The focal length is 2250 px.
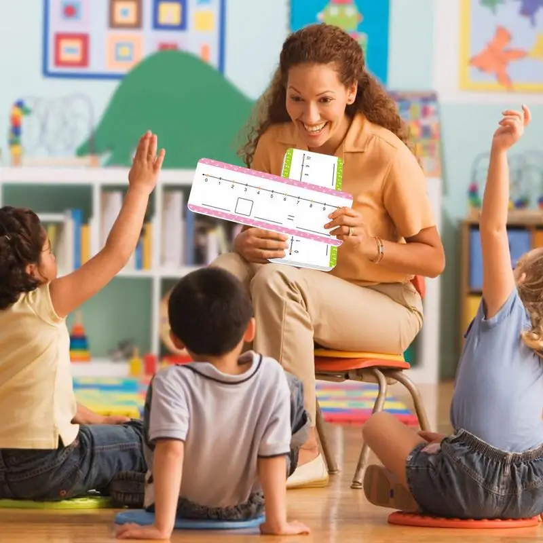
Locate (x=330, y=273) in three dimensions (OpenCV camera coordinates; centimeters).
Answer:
(13, 0, 509)

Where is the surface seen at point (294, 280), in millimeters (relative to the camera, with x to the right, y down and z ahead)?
(48, 19, 4734)

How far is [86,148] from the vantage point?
10406 millimetres

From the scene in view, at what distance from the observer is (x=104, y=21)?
410 inches

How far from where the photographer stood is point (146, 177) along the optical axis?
401 cm

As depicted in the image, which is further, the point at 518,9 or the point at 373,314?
the point at 518,9

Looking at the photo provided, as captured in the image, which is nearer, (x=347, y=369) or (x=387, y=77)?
(x=347, y=369)

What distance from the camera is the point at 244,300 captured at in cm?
370

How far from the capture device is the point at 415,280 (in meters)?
5.28

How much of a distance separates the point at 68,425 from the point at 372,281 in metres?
1.15

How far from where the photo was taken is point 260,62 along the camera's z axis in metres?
10.4

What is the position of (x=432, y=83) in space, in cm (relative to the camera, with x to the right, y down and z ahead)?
(75, -87, 1044)

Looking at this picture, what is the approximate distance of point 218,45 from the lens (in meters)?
10.4

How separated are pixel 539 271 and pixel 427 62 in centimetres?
631

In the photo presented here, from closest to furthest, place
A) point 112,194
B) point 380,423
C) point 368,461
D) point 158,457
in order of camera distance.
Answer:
point 158,457, point 380,423, point 368,461, point 112,194

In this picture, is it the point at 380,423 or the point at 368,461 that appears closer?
the point at 380,423

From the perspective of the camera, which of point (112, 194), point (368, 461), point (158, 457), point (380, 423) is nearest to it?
point (158, 457)

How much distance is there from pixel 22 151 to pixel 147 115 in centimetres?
60

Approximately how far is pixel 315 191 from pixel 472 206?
5578 mm

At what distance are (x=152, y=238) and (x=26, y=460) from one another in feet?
19.4

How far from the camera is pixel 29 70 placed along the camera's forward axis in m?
10.4

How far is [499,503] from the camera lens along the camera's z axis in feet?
13.0

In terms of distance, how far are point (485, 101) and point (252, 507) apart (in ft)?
22.3
